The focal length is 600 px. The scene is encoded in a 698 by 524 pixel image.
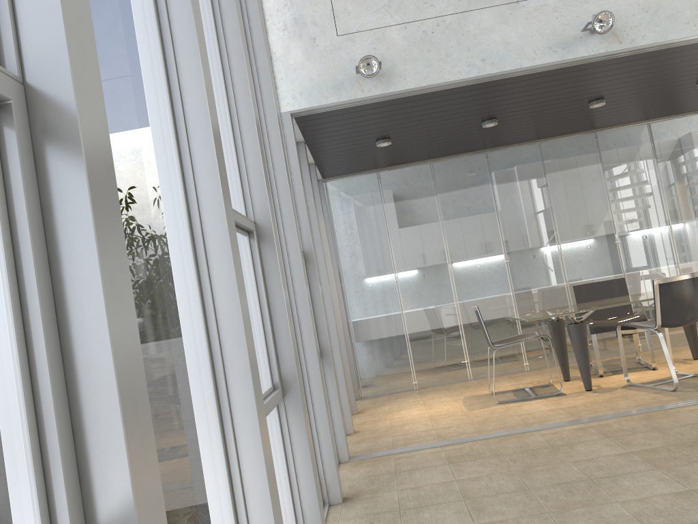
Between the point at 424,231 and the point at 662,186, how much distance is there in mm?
2905

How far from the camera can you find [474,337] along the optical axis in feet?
23.8

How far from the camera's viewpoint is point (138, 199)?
147cm

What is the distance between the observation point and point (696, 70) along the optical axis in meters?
5.48

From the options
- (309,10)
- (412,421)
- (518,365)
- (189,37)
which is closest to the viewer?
(189,37)

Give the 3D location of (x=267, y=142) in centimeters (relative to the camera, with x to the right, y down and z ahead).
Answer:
(-50, -74, 373)

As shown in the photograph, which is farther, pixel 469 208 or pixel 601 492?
pixel 469 208

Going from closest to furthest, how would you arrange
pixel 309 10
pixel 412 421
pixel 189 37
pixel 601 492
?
pixel 189 37
pixel 601 492
pixel 309 10
pixel 412 421

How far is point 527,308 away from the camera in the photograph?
721 centimetres

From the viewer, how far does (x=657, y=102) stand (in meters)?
6.44

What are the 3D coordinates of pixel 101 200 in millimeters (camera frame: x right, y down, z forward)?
(-405, -101, 992)

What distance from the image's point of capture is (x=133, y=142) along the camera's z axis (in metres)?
1.51

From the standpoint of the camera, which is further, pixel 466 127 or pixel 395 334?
pixel 395 334

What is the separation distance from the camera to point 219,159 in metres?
1.92

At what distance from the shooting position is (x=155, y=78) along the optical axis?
179 cm

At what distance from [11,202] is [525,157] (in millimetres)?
7049

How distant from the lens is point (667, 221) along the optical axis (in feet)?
23.7

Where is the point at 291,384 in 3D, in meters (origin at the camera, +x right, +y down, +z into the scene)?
(-0.26, 0.55, 2.74)

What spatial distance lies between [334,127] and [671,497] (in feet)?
12.3

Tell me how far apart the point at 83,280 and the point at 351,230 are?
21.2ft

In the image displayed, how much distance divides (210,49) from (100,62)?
134 centimetres

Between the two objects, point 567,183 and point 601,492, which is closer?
point 601,492

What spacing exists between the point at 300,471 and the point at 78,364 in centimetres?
195
